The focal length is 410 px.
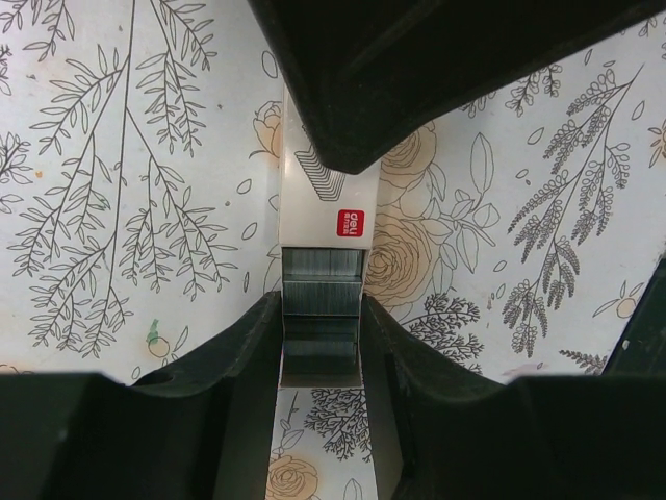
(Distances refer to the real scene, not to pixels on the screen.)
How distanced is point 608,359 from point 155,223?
18.8cm

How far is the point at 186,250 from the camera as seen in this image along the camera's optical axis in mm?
144

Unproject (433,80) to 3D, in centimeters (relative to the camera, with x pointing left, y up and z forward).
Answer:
(-2.1, 3.4, 7.9)

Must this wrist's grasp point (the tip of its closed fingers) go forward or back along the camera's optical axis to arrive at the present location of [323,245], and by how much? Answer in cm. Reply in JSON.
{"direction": "back", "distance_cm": 2.0}

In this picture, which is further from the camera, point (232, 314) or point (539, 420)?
point (232, 314)

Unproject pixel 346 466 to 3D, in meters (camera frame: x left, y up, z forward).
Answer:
(-0.009, -0.091, 0.174)

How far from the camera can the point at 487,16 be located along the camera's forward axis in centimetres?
6.7

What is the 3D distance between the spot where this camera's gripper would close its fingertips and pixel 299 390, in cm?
4.0

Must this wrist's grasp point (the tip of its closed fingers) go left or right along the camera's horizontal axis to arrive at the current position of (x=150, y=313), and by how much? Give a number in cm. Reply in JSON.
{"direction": "left", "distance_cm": 6.3}

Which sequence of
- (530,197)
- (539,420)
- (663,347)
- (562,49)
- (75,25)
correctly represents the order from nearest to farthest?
(539,420), (562,49), (75,25), (530,197), (663,347)

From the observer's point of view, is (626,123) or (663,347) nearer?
(626,123)

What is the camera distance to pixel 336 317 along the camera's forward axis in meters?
0.137

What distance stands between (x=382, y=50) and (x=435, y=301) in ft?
0.343

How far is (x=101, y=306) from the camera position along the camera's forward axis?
147 millimetres

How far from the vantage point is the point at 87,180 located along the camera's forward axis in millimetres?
135

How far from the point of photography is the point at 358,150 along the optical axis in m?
0.100

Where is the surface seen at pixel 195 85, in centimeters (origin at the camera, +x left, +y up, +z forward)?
(4.1, 5.3, 12.9)

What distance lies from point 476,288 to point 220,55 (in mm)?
121

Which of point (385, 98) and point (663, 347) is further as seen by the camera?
point (663, 347)

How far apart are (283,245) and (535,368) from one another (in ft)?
0.387

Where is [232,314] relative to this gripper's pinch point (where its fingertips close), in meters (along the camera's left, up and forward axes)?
(0.033, -0.004, 0.002)

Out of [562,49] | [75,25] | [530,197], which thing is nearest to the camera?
[562,49]

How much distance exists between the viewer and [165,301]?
0.486ft

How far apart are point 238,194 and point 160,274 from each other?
4.1 centimetres

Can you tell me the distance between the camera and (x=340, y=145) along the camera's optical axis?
98 millimetres

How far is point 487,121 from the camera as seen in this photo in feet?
0.453

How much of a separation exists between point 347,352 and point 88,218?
0.104 m
